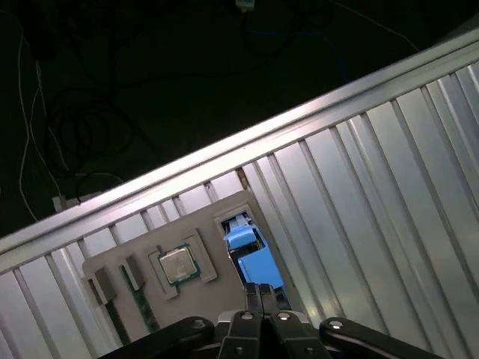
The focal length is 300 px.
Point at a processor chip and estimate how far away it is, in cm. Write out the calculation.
Pixel: (177, 262)
Edges: (172, 250), (185, 280)
Size in the image = √((185 − 172)² + (280 − 250)²) = 33 px
True size ≈ 3.6 cm
Distance from the camera = focal length × true size / size in the image = 300 × 3.6 / 33 = 32.7 cm
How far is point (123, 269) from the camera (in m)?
0.305
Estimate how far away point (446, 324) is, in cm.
34.9
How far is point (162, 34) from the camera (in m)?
1.148
